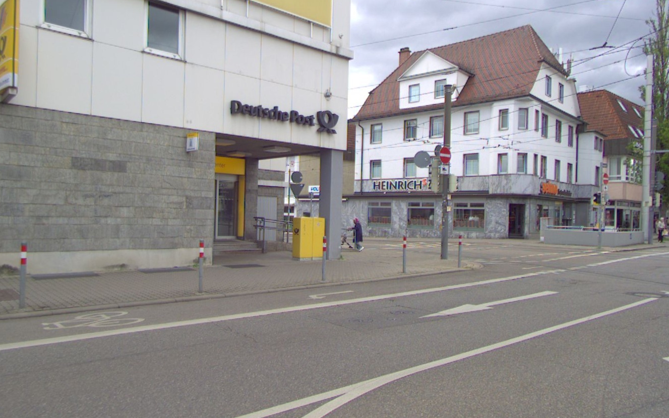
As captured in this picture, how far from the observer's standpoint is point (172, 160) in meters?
12.0

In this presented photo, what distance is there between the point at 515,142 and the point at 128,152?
1173 inches

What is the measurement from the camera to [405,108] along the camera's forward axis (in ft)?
133

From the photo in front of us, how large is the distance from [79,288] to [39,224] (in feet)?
7.92

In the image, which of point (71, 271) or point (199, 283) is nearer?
point (199, 283)

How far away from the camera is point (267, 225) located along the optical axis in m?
20.0

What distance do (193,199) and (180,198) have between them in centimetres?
37

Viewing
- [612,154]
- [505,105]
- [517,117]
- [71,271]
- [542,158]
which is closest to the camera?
[71,271]

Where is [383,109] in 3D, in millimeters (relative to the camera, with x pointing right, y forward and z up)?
(3989, 42615, 8105)

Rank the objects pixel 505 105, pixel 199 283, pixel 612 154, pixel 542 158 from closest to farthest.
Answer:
pixel 199 283
pixel 505 105
pixel 542 158
pixel 612 154

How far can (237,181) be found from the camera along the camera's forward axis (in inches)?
757

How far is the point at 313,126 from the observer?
1531 cm

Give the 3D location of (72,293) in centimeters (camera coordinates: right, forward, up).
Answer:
(-445, 800, -138)

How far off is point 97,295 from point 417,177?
3428cm

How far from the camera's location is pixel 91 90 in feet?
34.8

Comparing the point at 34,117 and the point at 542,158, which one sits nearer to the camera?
the point at 34,117

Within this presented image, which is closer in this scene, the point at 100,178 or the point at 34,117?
the point at 34,117

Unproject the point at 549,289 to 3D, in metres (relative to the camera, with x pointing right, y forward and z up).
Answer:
(4.45, 10.94, -1.62)

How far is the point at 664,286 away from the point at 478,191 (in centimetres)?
2520

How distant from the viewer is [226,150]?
57.9 ft

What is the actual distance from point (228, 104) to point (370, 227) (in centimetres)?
3069

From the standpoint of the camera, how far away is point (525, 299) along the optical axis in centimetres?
961

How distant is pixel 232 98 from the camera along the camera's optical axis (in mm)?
13228
